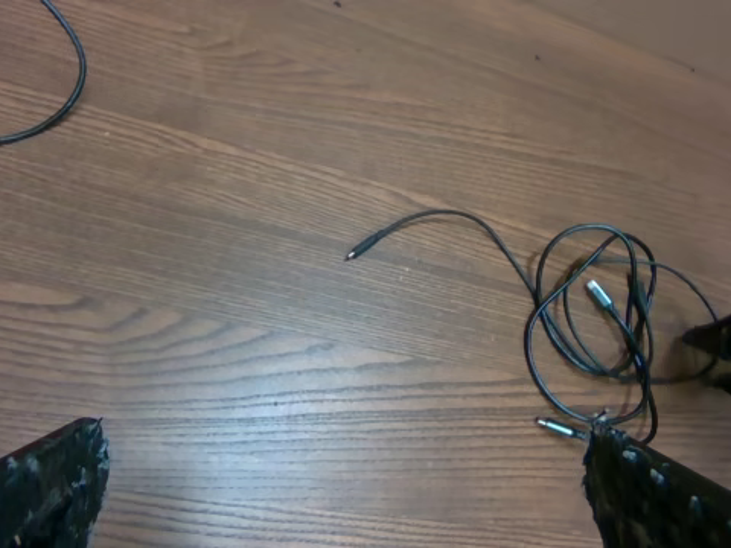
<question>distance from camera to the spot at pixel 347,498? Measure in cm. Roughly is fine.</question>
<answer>About 35 cm</answer>
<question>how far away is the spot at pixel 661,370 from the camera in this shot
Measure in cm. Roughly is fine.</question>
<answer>About 50 cm</answer>
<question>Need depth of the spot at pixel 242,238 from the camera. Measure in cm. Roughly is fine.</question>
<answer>About 40 cm</answer>
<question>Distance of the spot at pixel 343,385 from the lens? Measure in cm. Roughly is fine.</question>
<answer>About 38 cm</answer>
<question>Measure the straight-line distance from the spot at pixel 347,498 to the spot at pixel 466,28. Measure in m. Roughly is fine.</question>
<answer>About 0.55 m</answer>
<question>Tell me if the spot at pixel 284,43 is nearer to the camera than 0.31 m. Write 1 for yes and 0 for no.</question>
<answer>0</answer>
